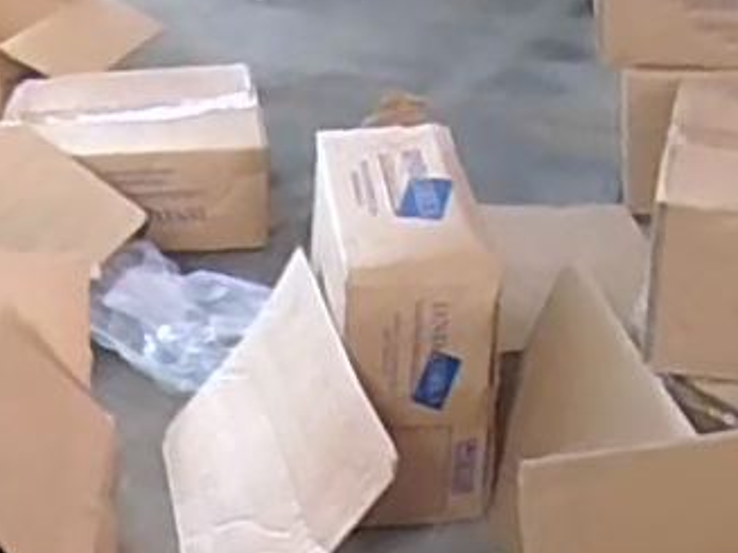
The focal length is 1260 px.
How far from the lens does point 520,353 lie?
1.251 m

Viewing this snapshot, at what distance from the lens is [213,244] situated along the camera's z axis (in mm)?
1706

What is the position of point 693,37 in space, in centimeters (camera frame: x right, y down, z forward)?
(29.5, -21.3, 119.8)

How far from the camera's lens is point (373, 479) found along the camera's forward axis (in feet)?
3.374

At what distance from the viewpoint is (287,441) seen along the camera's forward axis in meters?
1.154

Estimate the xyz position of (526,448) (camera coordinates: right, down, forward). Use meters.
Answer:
(0.152, 0.168, 1.218)

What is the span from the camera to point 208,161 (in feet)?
5.527

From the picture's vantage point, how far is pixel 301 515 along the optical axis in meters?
1.089

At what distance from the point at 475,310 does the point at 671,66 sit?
301 mm

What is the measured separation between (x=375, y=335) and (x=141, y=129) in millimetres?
682

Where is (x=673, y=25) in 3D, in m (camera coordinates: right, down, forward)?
(0.279, -0.226, 1.210)

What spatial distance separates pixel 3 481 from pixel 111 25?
4.099 ft

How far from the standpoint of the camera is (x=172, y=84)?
189.6 cm

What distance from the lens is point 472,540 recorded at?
1231 mm

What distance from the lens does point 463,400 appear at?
1146 mm
